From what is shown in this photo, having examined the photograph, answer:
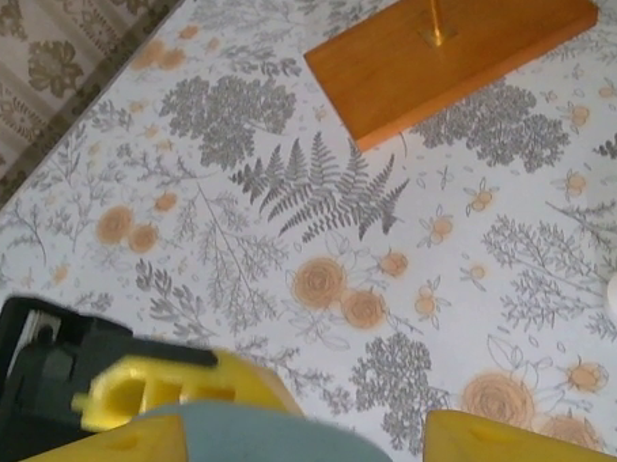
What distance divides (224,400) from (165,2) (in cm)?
67.7

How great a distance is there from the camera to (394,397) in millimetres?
344

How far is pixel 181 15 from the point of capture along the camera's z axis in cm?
61.2

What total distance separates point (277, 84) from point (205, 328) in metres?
0.242

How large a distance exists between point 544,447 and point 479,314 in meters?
0.288

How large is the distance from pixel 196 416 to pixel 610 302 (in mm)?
279

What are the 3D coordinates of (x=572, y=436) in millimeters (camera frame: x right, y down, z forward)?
(151, 118, 302)

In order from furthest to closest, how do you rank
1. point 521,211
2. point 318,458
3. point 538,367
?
point 521,211, point 538,367, point 318,458

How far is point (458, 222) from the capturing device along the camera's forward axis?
0.385 m

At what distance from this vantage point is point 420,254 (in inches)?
15.09

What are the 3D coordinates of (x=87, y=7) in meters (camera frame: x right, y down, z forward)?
(-0.261, -0.264, 0.620)

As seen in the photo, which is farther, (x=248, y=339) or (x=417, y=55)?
(x=417, y=55)

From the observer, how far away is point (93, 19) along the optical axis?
63.2 cm

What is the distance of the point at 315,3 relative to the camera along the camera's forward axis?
1.790 feet

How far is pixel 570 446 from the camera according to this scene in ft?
0.244

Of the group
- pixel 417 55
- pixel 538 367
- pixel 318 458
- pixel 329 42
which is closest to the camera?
pixel 318 458

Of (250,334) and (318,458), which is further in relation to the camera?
(250,334)

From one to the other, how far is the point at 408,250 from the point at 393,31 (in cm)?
20.6

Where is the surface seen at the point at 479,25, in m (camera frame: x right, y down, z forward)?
(0.141, -0.170, 0.441)

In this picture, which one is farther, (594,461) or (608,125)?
(608,125)

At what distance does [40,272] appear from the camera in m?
0.497

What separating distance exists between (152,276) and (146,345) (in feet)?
1.051

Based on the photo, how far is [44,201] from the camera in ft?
1.775
